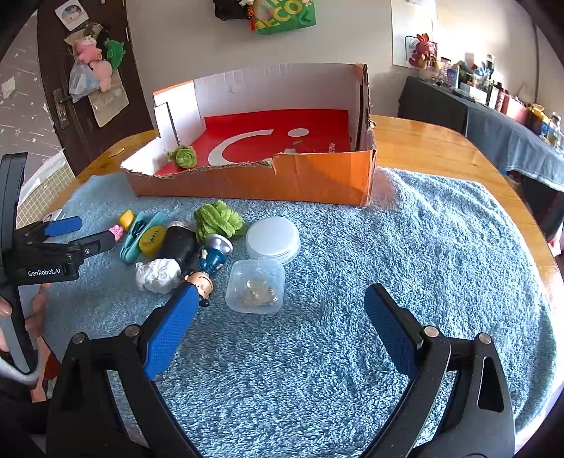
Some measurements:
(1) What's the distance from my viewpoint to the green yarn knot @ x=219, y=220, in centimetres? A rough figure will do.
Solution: Around 15 centimetres
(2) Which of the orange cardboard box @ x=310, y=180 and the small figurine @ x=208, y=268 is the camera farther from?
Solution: The orange cardboard box
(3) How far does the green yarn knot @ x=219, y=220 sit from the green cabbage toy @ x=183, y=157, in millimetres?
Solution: Around 141 millimetres
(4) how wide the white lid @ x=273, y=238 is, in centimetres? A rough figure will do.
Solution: Around 4 centimetres
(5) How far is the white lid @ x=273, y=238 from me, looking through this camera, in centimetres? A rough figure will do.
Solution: Around 15 centimetres
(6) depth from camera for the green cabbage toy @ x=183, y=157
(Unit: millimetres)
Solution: Around 243 millimetres
